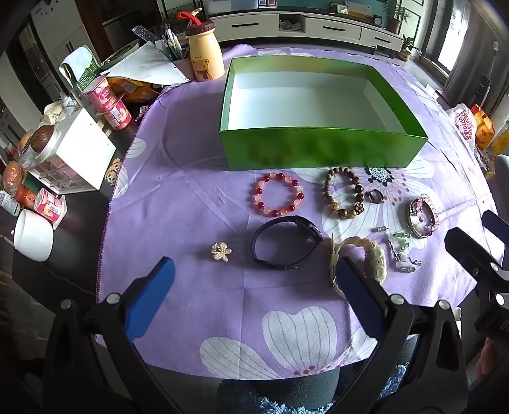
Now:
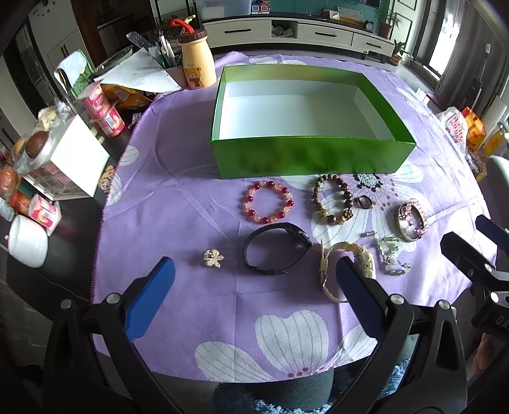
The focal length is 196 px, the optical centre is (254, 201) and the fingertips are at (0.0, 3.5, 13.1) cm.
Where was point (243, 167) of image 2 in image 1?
[252, 158]
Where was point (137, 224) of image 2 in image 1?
[144, 217]
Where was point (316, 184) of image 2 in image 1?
[327, 177]
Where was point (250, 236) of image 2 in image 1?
[259, 229]
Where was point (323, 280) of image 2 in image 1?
[333, 275]
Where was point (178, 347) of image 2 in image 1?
[183, 343]
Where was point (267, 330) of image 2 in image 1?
[274, 326]
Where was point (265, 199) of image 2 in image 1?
[275, 191]
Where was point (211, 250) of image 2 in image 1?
[218, 243]
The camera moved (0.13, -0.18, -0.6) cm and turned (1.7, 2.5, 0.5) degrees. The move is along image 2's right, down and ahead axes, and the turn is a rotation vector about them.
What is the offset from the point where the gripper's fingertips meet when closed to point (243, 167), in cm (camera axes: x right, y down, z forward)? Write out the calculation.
In image 1: (252, 158)
Lens distortion: small
Without the rotation = (252, 158) rotated by (-1.7, -2.5, -0.5) degrees = (243, 164)
Disparity in y = 164 - 167 = -3 px, too small to triangulate
Estimated depth ~ 23.9 cm
Right of the camera ~ -1.3 cm
Down from the camera ~ -4.3 cm
From the fingertips = (right, down, depth) - fingertips = (-1.3, -4.3, 23.9) - (0.0, 3.5, 13.1) = (-1.3, -7.8, 10.8) cm
Between the fingers? no
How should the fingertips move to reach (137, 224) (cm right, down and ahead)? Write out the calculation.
In image 1: (144, 217)
Lens distortion: too large to triangulate
Estimated depth ~ 23.5 cm
Right of the camera ~ -16.1 cm
Down from the camera ~ 3.1 cm
From the fingertips = (right, down, depth) - fingertips = (-16.1, 3.1, 23.5) - (0.0, 3.5, 13.1) = (-16.1, -0.4, 10.4) cm
Between the fingers? no
